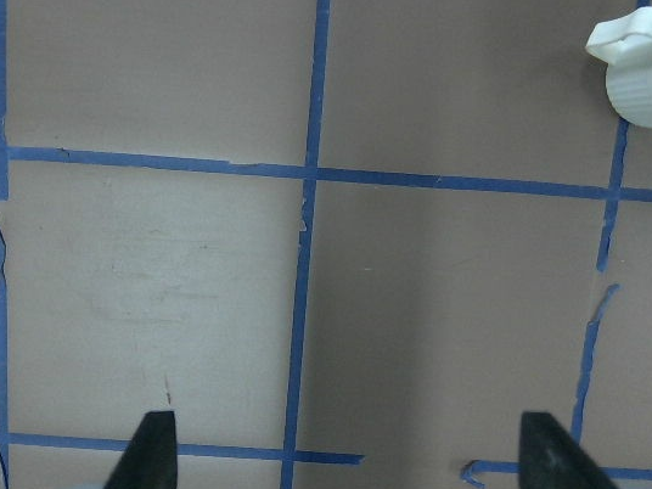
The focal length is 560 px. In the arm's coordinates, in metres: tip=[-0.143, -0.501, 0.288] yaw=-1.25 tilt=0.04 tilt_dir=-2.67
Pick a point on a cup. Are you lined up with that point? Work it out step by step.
Cup: pixel (647, 69)
Going straight down, the gripper lands at: (313, 243)
Offset right in the picture ≈ 0.227 m
Offset up in the picture ≈ 0.127 m
Picture right, in the arm's axes = (cos(yaw), sin(yaw)) = (cos(-1.25), sin(-1.25)) = (0.315, -0.949)
Picture up, in the arm's axes = (-sin(yaw), cos(yaw)) = (0.949, 0.315)
Move = offset right · picture right + offset up · picture up = 0.227 · (0.315, -0.949) + 0.127 · (0.949, 0.315) = (0.192, -0.175) m
Goal = tip + move = (-0.143, -0.501) + (0.192, -0.175) = (0.049, -0.676) m
Length of the move = √(0.192² + (-0.175)²) = 0.260 m
Lined up (within 0.02 m)? 0.260 ≥ 0.02, so no
